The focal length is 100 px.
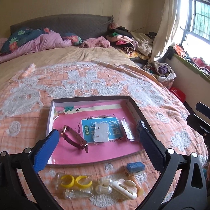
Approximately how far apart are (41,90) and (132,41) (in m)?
1.630

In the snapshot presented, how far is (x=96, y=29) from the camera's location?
1.508 m

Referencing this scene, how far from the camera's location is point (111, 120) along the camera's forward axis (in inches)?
13.12

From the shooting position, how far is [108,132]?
29.6 cm

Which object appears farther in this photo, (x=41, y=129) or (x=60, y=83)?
(x=60, y=83)

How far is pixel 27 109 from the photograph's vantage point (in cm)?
29.3

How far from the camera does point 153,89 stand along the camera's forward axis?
546mm

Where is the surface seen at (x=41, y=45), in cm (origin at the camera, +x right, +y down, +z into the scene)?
(-83.6, -78.8, 94.1)

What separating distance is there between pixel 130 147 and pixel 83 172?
5.91 inches

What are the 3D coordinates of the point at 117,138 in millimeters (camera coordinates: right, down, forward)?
(39, 100, 289)

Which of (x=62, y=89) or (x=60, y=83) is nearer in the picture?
(x=62, y=89)

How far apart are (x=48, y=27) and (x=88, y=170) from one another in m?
2.021

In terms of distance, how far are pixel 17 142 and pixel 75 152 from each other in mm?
192

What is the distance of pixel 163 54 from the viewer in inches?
56.44

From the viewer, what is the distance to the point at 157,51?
1355 mm

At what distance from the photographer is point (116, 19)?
1.552 meters

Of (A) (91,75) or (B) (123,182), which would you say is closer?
(B) (123,182)
